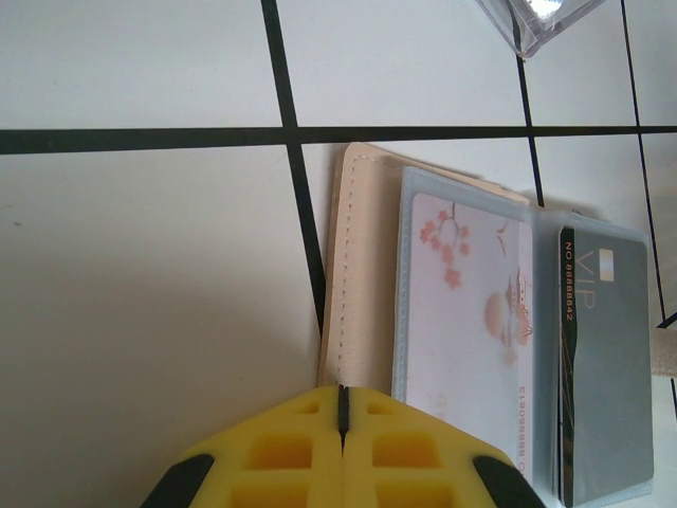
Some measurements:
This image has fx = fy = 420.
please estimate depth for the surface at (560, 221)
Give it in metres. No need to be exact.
0.14 m

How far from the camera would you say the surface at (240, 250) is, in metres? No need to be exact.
0.09 m

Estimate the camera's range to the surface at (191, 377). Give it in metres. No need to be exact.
0.08 m

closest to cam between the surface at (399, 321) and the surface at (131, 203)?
The surface at (131, 203)

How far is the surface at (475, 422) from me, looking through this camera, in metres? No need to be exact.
0.11 m

